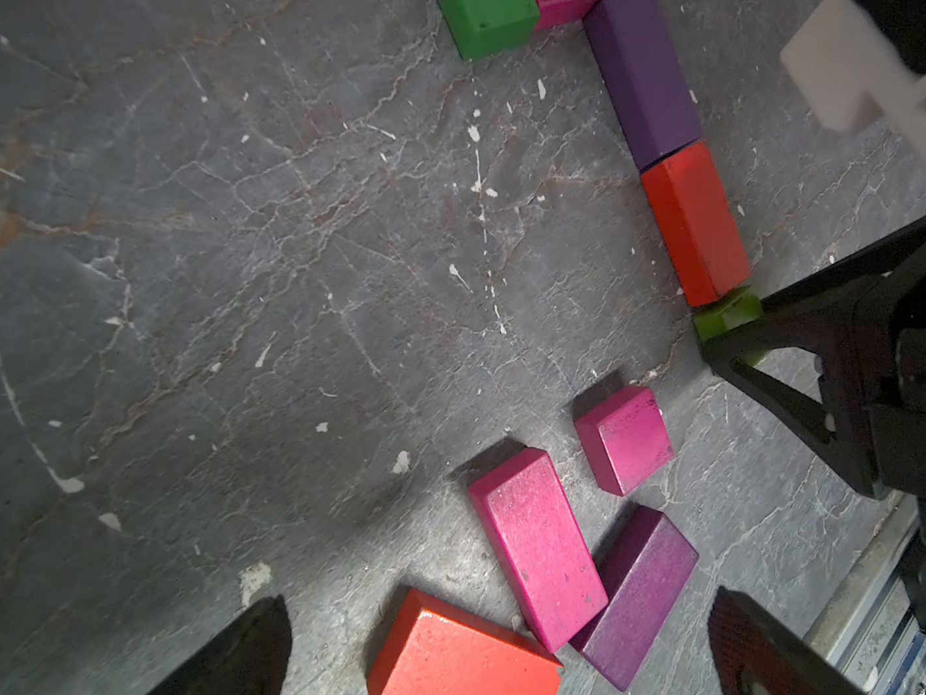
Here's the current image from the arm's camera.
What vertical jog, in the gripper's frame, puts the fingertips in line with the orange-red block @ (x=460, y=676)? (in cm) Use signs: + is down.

5.5

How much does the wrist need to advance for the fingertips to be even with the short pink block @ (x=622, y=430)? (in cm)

8.0

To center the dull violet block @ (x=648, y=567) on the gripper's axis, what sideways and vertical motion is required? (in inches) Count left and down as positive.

-2.3, 2.1

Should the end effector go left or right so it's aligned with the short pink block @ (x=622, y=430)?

right

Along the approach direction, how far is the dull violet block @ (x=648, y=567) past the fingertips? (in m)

0.062

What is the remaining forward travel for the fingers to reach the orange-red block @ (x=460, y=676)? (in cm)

2.2

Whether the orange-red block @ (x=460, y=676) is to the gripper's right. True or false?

false

